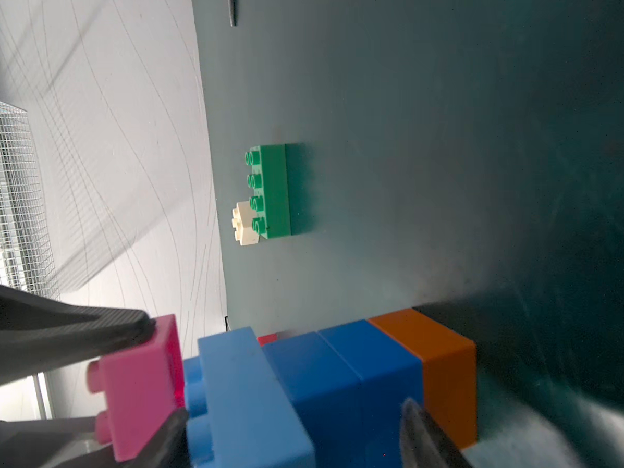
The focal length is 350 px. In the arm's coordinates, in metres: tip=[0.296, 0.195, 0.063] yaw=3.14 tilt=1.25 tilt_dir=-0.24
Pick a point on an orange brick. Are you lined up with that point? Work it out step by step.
Orange brick: pixel (441, 373)
Going straight down, the gripper lands at: (457, 386)
Gap right in the image ≈ 0.007 m, after correcting for the viewing angle (in raw pixels, the point is left of the landing spot)
Gap up in the image ≈ 0.012 m
Image right, in the arm's axes = (cos(yaw), sin(yaw)) = (cos(3.14), sin(3.14)) = (-1.000, 0.002)
Image up, in the arm's axes = (-sin(yaw), cos(yaw)) = (-0.002, -1.000)
Move = gap right × image right + gap up × image up = 0.007 × (-1.000, 0.002) + 0.012 × (-0.002, -1.000) = (-0.007, -0.012) m
Goal = tip + move = (0.296, 0.195) + (-0.007, -0.012) = (0.289, 0.183) m
Distance to move = √((-0.007)² + (-0.012)²) = 0.014 m
Lined up (within 0.02 m)? 0.014 < 0.02, so yes
